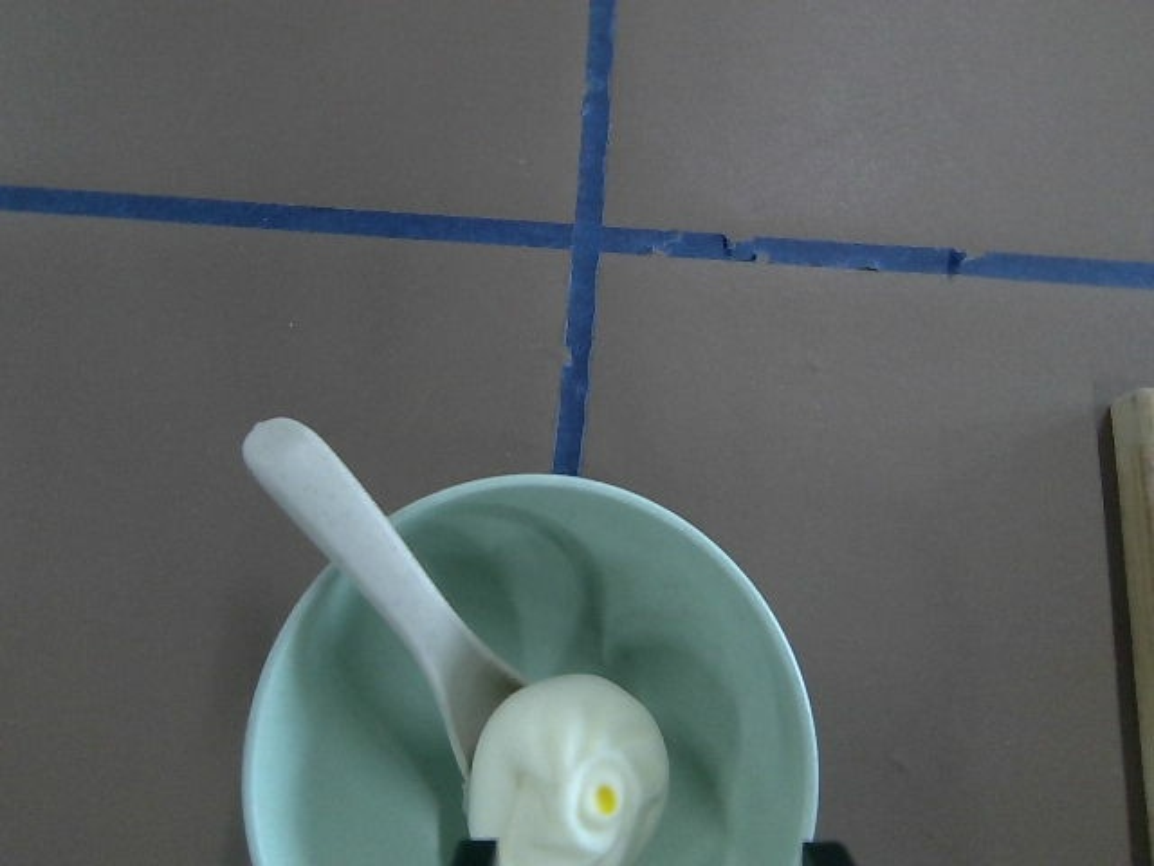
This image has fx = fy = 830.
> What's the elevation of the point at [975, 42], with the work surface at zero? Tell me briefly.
Its height is 0.0 cm.
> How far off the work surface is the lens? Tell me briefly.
It's 26.8 cm up.
